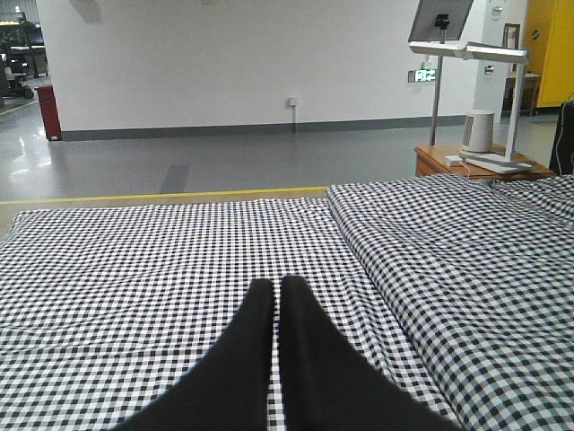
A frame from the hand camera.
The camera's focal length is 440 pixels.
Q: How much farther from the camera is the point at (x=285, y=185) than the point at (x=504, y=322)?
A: 2.49 m
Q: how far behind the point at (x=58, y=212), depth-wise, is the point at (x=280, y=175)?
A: 2.01 m
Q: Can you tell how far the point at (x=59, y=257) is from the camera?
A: 1.17 m
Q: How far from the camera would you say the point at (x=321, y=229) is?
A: 1.28 m
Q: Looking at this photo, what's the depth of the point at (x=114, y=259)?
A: 1.15 m
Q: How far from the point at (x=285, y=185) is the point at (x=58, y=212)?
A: 1.93 m
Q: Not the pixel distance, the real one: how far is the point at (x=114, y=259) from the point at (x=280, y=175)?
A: 2.39 m
